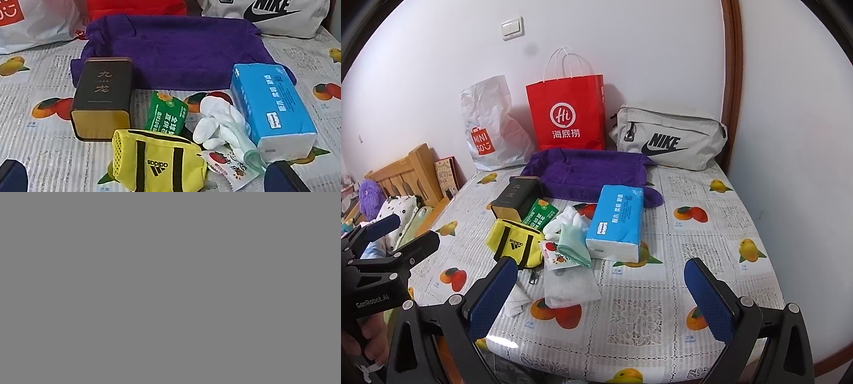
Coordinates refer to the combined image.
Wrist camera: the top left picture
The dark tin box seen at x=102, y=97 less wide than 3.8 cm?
No
